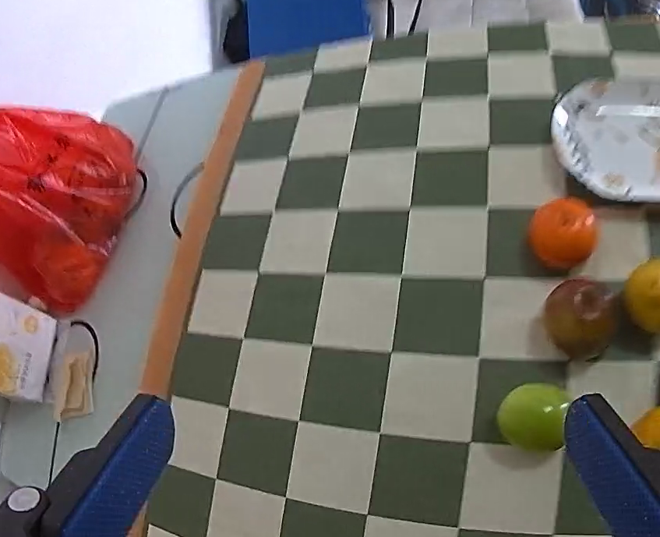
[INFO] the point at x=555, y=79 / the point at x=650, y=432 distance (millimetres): 400
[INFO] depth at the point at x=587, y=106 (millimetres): 434
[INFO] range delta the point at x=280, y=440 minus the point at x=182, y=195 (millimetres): -198
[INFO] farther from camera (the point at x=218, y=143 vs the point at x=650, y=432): point at x=218, y=143
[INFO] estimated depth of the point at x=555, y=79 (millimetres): 476
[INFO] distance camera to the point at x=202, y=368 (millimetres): 488
